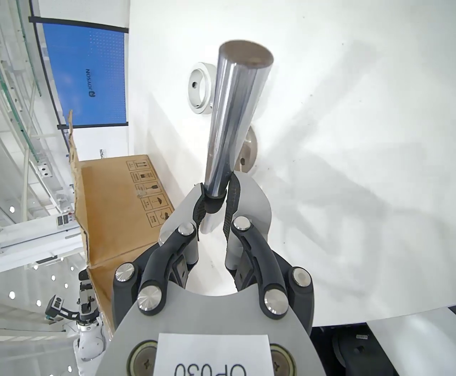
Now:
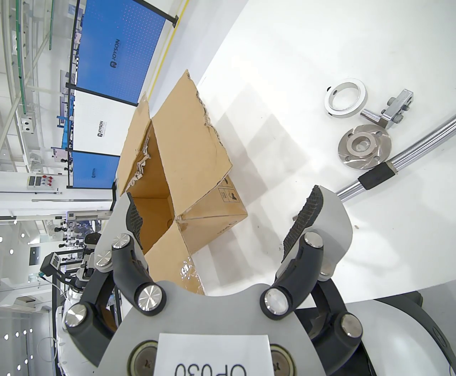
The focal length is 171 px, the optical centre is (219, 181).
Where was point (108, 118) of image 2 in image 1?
[105, 145]
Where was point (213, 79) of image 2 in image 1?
[134, 94]
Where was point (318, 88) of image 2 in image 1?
[186, 82]
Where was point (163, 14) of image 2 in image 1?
[120, 29]
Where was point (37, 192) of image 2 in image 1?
[68, 229]
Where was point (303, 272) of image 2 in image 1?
on the gripper
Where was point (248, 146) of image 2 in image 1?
[167, 160]
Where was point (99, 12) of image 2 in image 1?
[61, 49]
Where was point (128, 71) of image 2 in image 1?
[108, 95]
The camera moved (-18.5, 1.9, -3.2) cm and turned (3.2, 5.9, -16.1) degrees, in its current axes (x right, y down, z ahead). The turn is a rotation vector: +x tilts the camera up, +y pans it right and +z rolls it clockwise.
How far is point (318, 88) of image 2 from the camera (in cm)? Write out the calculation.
In image 1: (186, 82)
Lens distortion: too large to triangulate
Depth ~ 25.2 cm
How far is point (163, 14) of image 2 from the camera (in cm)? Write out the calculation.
In image 1: (120, 29)
Lens distortion: too large to triangulate
Depth ~ 213.0 cm
